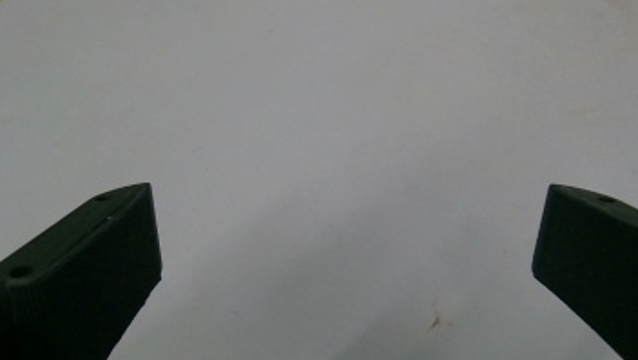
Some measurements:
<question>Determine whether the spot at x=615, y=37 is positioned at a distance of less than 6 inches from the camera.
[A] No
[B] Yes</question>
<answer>[A]</answer>
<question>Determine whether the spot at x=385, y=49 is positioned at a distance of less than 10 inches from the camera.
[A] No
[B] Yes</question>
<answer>[B]</answer>
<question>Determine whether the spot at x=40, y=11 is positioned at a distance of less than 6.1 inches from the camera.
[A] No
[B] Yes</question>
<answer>[A]</answer>
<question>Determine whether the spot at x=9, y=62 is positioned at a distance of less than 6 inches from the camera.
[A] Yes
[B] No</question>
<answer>[B]</answer>
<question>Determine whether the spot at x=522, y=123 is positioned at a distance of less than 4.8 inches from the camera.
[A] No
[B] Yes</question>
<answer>[A]</answer>
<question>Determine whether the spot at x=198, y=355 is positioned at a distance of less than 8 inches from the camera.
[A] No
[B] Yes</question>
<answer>[B]</answer>
